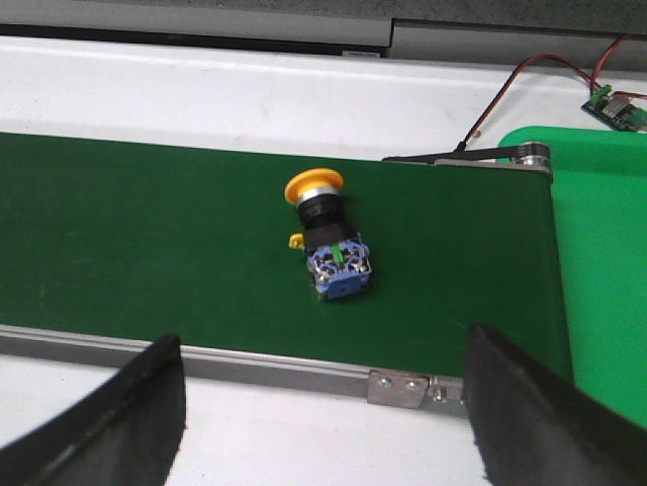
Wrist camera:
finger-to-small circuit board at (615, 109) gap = 437 millimeters
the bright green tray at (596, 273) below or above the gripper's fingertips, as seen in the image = above
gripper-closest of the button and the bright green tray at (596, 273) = the button
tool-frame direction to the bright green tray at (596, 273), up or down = down
